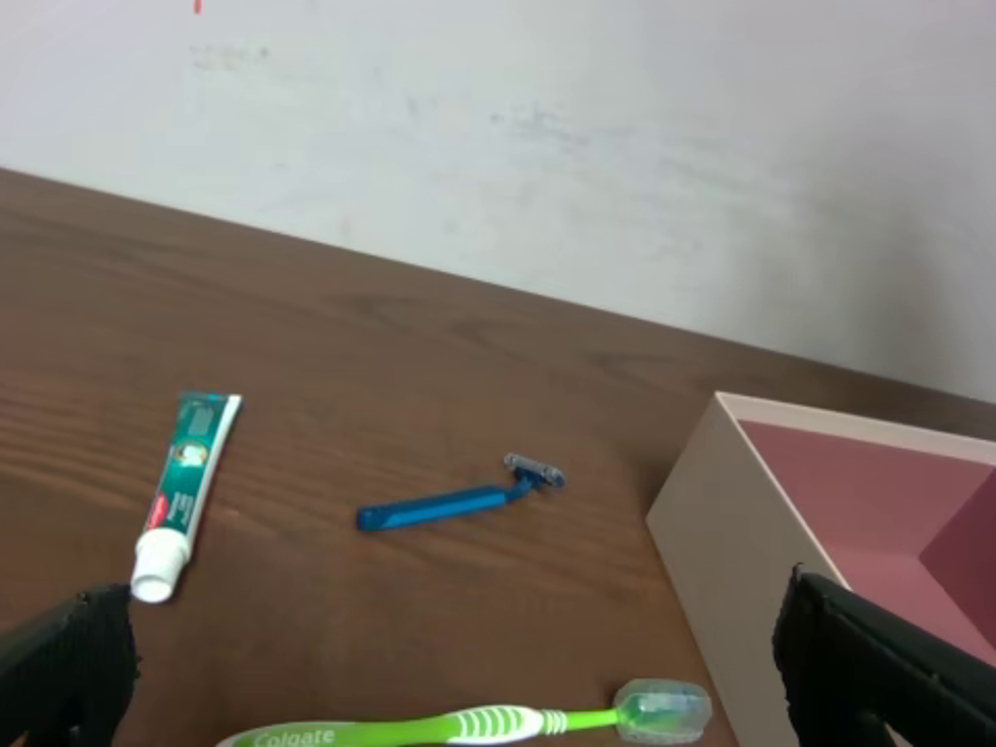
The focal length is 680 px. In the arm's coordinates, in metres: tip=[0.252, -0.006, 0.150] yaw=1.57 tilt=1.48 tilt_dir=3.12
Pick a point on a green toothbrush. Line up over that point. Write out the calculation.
Green toothbrush: pixel (656, 714)
Spot straight below the gripper: below the picture
Offset right in the picture ≈ 0.129 m
Offset up in the picture ≈ 0.093 m
Picture right, in the arm's axes = (cos(yaw), sin(yaw)) = (cos(1.57), sin(1.57)) = (0.001, 1.000)
Picture up, in the arm's axes = (-sin(yaw), cos(yaw)) = (-1.000, 0.001)
Move = offset right * picture right + offset up * picture up = 0.129 * (0.001, 1.000) + 0.093 * (-1.000, 0.001) = (-0.093, 0.129) m
New position = tip + move = (0.252, -0.006) + (-0.093, 0.129) = (0.159, 0.123) m
Length of the move = sqrt((-0.093)^2 + 0.129^2) = 0.159 m
Lined up before the move (within 0.02 m)? 0.159 >= 0.02, so no
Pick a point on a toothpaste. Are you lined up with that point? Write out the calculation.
Toothpaste: pixel (162, 548)
Spot straight below the gripper: below the picture
Offset right in the picture ≈ -0.075 m
Offset up in the picture ≈ 0.129 m
Picture right, in the arm's axes = (cos(yaw), sin(yaw)) = (cos(1.57), sin(1.57)) = (0.001, 1.000)
Picture up, in the arm's axes = (-sin(yaw), cos(yaw)) = (-1.000, 0.001)
Move = offset right * picture right + offset up * picture up = -0.075 * (0.001, 1.000) + 0.129 * (-1.000, 0.001) = (-0.129, -0.075) m
New position = tip + move = (0.252, -0.006) + (-0.129, -0.075) = (0.123, -0.081) m
Length of the move = sqrt((-0.129)^2 + (-0.075)^2) = 0.149 m
Lined up (within 0.02 m)? 0.149 >= 0.02, so no
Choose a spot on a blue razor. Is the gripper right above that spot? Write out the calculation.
Blue razor: pixel (536, 476)
Spot straight below the gripper: below the picture
Offset right in the picture ≈ 0.099 m
Offset up in the picture ≈ 0.238 m
Picture right, in the arm's axes = (cos(yaw), sin(yaw)) = (cos(1.57), sin(1.57)) = (0.001, 1.000)
Picture up, in the arm's axes = (-sin(yaw), cos(yaw)) = (-1.000, 0.001)
Move = offset right * picture right + offset up * picture up = 0.099 * (0.001, 1.000) + 0.238 * (-1.000, 0.001) = (-0.238, 0.099) m
New position = tip + move = (0.252, -0.006) + (-0.238, 0.099) = (0.014, 0.093) m
Length of the move = sqrt((-0.238)^2 + 0.099^2) = 0.258 m
Lined up (within 0.02 m)? 0.258 >= 0.02, so no
